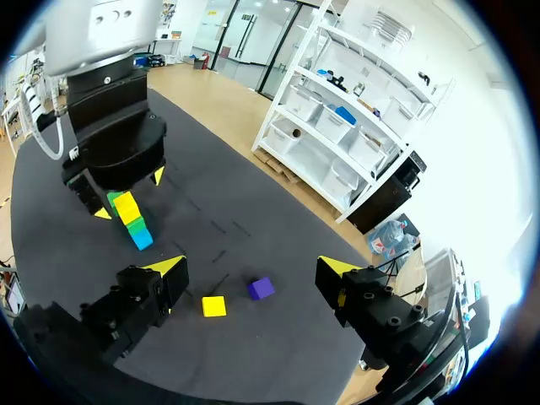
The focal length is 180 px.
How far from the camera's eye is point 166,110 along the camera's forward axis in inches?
20.28

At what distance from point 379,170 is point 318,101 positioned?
2.758ft

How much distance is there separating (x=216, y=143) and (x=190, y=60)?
391.3cm

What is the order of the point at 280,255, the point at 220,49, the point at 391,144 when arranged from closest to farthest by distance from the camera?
the point at 280,255 < the point at 391,144 < the point at 220,49

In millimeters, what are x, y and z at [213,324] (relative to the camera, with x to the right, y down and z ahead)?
(-70, 198, 218)

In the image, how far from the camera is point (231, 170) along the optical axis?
0.442 m

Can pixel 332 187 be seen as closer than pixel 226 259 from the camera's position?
No

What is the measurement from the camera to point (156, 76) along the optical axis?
7.116ft

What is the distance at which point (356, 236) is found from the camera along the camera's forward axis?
152.7 centimetres

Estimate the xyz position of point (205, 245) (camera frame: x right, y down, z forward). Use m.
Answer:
(-0.094, 0.087, 0.302)

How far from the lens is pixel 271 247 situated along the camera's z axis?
0.347 meters

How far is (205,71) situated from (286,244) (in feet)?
12.871

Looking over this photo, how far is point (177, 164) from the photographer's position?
39.0 cm

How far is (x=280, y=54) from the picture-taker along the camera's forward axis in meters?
2.363

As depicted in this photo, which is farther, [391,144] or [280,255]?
[391,144]

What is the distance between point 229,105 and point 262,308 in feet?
8.196

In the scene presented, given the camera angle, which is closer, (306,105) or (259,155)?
(306,105)

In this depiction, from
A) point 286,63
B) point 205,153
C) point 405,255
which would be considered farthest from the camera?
point 286,63

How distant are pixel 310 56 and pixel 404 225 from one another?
1838 mm

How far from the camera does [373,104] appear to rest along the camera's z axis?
48.38 inches

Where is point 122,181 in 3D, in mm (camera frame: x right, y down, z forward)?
(-91, -10, 94)

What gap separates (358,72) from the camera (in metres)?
1.160

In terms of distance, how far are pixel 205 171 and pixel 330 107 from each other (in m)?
1.312
